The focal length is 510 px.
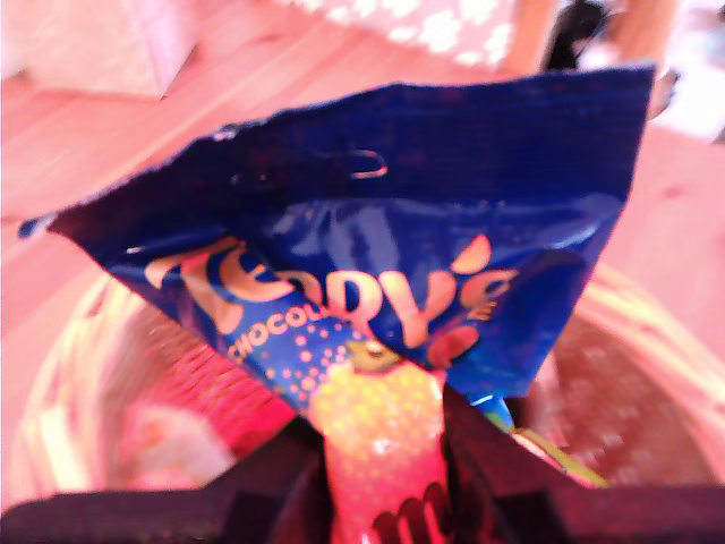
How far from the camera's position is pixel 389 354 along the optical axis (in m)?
0.089

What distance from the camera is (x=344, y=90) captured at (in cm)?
43.3

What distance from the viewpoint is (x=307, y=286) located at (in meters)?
0.097

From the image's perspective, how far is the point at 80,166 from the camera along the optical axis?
0.375 m

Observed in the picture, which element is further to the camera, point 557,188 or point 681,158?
point 681,158

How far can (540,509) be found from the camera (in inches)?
2.37

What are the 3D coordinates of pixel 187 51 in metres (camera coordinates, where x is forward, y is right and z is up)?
(0.457, -0.162, 0.201)

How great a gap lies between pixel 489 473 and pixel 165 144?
1.239 ft

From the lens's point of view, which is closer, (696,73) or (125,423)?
(125,423)

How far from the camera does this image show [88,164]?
37.6 cm

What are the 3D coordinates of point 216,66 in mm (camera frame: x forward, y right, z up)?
(455, -135, 187)

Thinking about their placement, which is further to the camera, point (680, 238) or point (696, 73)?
point (696, 73)

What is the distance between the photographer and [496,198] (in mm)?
89

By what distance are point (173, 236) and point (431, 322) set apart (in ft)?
0.167

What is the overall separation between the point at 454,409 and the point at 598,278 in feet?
0.286

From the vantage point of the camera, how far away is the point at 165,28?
1.360 ft

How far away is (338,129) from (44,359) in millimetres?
273

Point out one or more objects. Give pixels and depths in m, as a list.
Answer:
- bag (397, 227): 0.092 m
